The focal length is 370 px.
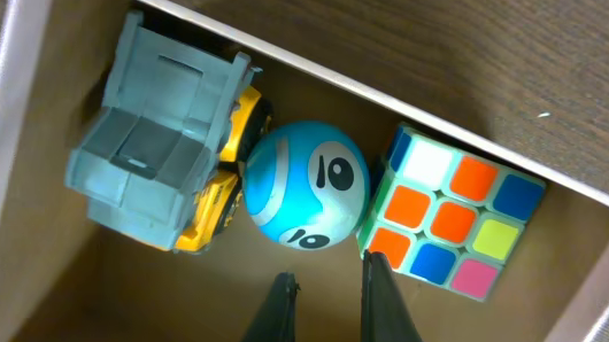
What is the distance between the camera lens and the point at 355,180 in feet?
0.51

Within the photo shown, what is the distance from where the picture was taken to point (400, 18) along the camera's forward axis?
0.620 ft

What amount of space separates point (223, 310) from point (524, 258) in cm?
16.8

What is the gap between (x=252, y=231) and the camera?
0.22 meters

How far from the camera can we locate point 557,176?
0.11m

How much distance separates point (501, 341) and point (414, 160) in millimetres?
75

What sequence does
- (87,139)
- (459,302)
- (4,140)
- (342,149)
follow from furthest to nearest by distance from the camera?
1. (459,302)
2. (342,149)
3. (87,139)
4. (4,140)

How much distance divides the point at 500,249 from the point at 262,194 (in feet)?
0.33

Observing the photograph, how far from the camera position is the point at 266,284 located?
0.743 feet

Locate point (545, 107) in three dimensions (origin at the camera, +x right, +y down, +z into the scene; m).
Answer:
(0.126, -0.034, 0.195)

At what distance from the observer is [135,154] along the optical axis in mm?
138

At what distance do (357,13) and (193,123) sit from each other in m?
0.11

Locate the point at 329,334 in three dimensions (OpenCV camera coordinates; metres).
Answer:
(0.015, 0.100, 0.232)

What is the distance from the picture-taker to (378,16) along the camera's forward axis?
7.45 inches

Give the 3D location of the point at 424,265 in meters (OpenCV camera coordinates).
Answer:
(0.050, 0.039, 0.157)

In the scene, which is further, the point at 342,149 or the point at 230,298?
the point at 230,298

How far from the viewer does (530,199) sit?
14.9 centimetres

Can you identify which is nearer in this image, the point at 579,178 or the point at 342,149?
the point at 342,149

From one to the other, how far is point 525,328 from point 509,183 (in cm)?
5.3

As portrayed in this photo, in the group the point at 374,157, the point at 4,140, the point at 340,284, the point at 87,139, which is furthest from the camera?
the point at 340,284

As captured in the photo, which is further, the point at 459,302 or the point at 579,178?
the point at 579,178

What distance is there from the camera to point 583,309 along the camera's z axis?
117mm

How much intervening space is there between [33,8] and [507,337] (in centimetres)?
19.1
